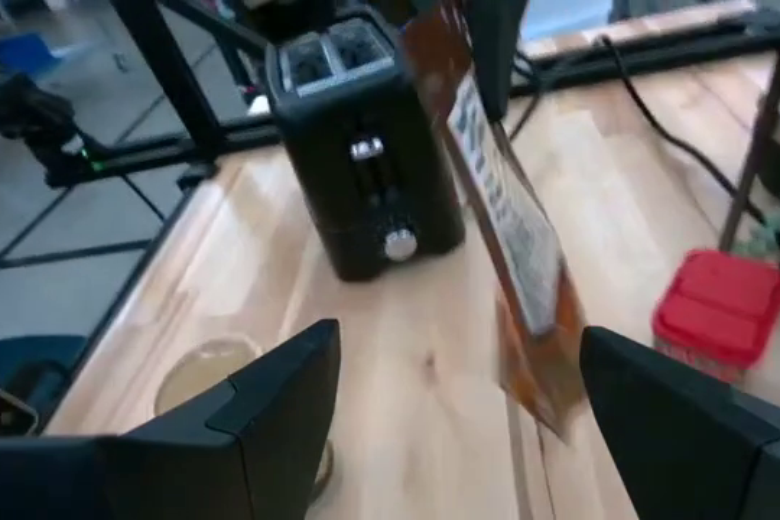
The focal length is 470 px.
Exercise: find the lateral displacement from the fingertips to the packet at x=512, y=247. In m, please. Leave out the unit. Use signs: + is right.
0.013

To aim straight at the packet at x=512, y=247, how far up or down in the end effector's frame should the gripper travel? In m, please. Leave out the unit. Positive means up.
0.017

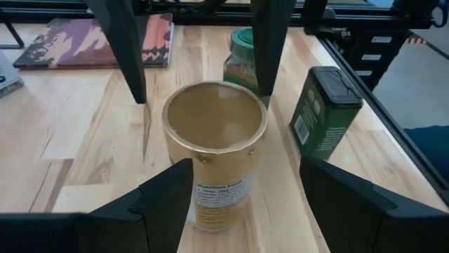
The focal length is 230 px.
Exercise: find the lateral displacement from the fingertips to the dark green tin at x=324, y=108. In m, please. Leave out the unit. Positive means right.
0.075

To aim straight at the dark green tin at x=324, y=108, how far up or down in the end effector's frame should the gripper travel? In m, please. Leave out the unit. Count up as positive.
0.005

